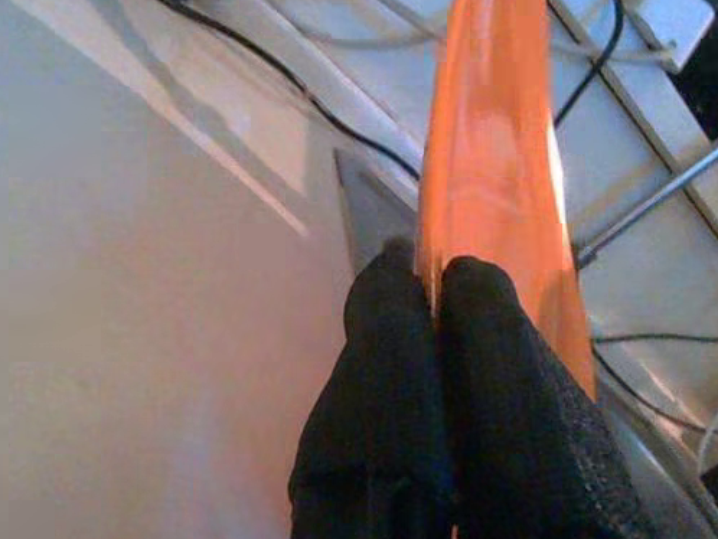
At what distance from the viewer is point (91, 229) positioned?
0.178m

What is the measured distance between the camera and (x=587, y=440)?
61mm

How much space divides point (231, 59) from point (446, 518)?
0.395 metres

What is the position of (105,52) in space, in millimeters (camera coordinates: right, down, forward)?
(-117, -100, 267)

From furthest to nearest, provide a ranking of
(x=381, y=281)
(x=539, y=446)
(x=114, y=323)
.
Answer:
1. (x=114, y=323)
2. (x=381, y=281)
3. (x=539, y=446)

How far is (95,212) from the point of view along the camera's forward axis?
7.29 inches

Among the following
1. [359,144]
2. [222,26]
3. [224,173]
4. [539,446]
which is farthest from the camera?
[359,144]

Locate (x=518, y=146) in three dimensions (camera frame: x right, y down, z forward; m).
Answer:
(0.058, -0.045, 0.208)

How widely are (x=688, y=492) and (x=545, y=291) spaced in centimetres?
51.0

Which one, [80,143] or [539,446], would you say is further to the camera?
[80,143]

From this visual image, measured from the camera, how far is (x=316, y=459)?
0.205 feet

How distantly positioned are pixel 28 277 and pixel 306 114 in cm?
32.8

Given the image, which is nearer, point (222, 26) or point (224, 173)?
point (224, 173)

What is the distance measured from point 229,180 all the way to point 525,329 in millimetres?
224

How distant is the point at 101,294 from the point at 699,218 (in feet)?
2.083

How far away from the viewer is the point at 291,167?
355mm

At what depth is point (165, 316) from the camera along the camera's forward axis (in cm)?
17.7

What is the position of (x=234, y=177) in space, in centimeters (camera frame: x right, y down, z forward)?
(-6.1, -4.4, 28.2)

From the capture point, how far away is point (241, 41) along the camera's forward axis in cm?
42.0

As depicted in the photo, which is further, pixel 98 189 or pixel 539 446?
pixel 98 189

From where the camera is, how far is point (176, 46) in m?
0.340

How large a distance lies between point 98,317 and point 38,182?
1.94 inches

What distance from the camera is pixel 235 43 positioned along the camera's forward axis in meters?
0.432
